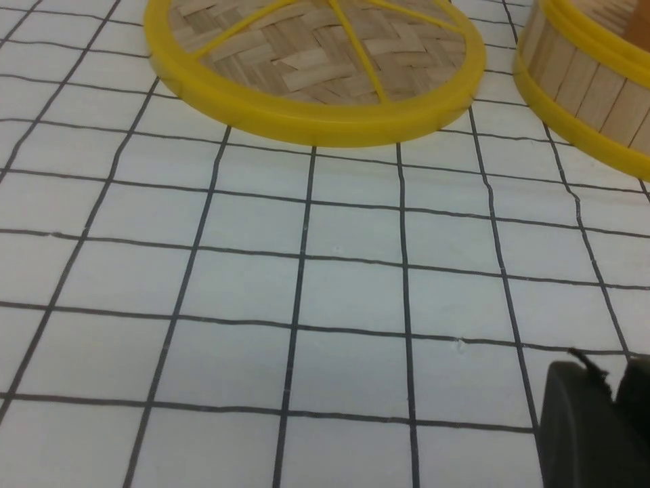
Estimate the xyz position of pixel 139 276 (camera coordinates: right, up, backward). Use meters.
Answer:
(-0.077, -0.014, -0.263)

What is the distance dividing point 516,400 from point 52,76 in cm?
30.6

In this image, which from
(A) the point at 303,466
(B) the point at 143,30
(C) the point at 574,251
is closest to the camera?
(A) the point at 303,466

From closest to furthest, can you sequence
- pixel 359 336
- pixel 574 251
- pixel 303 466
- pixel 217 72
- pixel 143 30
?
1. pixel 303 466
2. pixel 359 336
3. pixel 574 251
4. pixel 217 72
5. pixel 143 30

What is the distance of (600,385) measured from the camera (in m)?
0.101

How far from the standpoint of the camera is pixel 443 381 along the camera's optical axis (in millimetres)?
239

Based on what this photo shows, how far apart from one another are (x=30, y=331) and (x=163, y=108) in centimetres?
15.8

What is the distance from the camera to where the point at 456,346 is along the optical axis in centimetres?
25.2

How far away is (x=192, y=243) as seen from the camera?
280 millimetres

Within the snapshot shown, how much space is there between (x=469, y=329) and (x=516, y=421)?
0.044m

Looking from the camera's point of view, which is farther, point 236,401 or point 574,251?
point 574,251

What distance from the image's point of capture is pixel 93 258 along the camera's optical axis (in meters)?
0.268

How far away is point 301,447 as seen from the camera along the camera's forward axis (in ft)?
0.704

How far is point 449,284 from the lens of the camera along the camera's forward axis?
0.904 feet

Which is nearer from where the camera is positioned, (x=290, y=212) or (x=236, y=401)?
(x=236, y=401)

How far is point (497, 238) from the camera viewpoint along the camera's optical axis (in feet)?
0.987

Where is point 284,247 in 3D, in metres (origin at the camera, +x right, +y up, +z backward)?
(-0.019, -0.002, -0.283)

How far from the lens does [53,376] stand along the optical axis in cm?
22.7

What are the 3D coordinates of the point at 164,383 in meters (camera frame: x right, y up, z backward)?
(-0.058, -0.051, -0.229)

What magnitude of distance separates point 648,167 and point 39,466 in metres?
0.331

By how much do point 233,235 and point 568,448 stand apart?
212 mm

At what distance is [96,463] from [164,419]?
0.025 metres
